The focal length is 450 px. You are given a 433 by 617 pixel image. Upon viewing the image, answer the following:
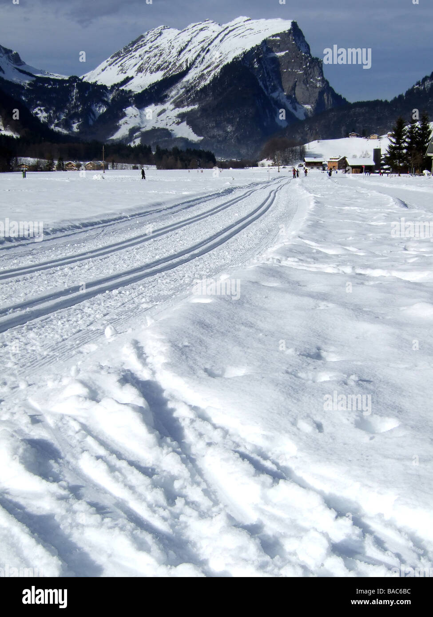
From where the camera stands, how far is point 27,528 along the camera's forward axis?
2205mm

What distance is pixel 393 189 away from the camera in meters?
33.9

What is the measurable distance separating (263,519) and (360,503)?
1.77ft

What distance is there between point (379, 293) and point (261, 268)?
1.97m

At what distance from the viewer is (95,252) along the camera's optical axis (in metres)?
9.11

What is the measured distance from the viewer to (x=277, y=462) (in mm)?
2715

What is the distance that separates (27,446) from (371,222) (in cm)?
1326

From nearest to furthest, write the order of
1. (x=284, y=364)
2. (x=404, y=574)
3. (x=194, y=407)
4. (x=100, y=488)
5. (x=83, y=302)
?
(x=404, y=574)
(x=100, y=488)
(x=194, y=407)
(x=284, y=364)
(x=83, y=302)

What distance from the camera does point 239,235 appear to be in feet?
36.1

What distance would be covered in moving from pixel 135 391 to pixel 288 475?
1308 millimetres

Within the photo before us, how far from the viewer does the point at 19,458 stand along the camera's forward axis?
8.75ft

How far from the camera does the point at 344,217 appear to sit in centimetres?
1536

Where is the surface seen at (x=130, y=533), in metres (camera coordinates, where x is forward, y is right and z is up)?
(2.20, -0.42, -1.10)

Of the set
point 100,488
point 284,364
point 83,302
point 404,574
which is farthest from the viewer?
point 83,302

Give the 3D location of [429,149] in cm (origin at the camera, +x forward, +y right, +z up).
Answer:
(6159, 2931, 2194)

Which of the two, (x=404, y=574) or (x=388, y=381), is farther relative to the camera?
(x=388, y=381)

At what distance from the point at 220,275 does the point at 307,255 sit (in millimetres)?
2271

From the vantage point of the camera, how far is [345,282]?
6.70 meters

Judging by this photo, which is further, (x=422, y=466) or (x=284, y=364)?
(x=284, y=364)

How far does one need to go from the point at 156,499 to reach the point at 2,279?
18.0ft

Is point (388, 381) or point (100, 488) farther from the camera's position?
point (388, 381)

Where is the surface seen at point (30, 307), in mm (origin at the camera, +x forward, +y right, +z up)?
(5562, -2310, 14)
